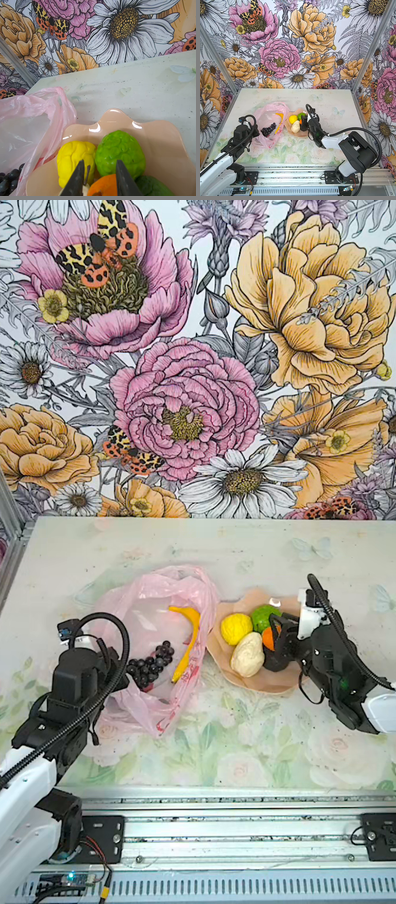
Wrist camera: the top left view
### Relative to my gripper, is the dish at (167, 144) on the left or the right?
right

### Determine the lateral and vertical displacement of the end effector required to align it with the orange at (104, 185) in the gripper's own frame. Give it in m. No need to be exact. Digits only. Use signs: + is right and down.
0.01, 0.03

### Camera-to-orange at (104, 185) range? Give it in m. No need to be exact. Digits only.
0.11

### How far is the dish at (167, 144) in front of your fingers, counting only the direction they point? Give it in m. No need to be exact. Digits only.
0.05

